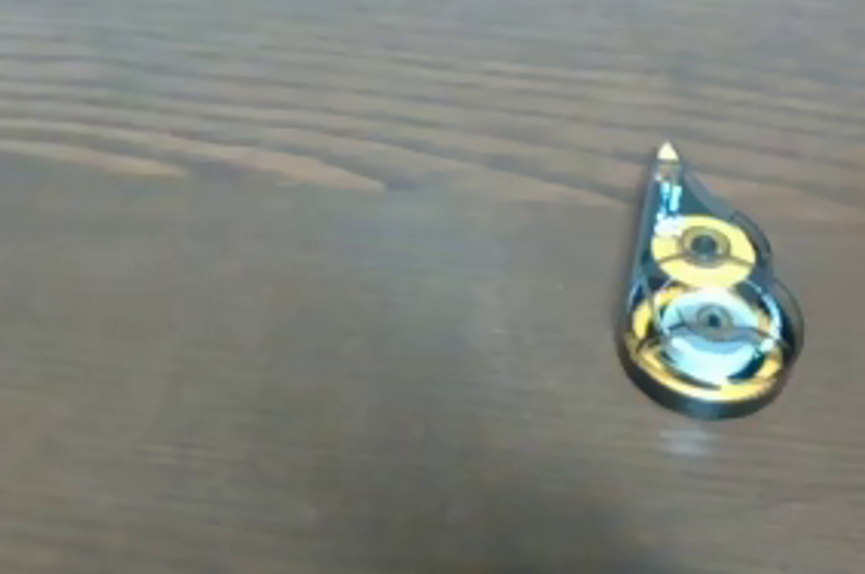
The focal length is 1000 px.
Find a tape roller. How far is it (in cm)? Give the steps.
Location: (713, 325)
Edge pixels: (632, 270), (797, 303)
Size in the image = √((797 − 632)² + (303 − 270)²) = 168 px
Real size ≈ 4.5 cm
Depth = focal length × real size ÷ size in the image = 1000 × 4.5 ÷ 168 = 26.8 cm
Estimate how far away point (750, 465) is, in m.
0.247
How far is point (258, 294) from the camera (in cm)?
27.6
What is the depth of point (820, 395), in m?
0.261
